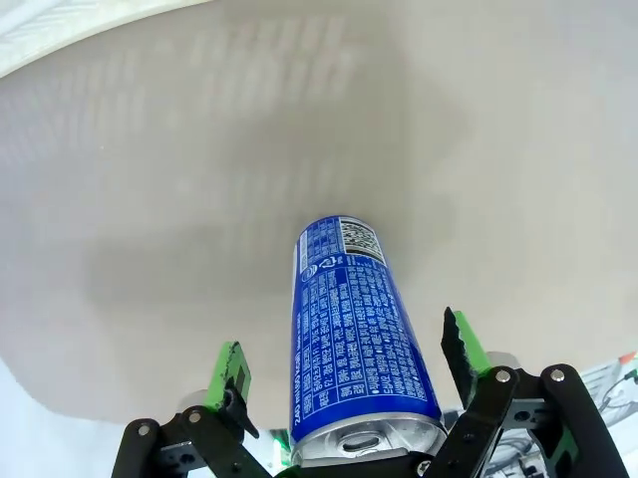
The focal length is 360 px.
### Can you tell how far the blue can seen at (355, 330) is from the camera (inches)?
Close to 4.5 inches.

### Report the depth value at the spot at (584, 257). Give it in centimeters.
Its depth is about 22.7 centimeters.

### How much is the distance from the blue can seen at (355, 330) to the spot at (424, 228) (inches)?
That's roughly 4.5 inches.

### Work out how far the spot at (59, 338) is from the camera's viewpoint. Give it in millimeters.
Looks like 244 millimeters.

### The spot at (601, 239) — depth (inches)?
I'd say 8.7 inches.

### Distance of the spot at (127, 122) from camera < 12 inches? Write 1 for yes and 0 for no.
1

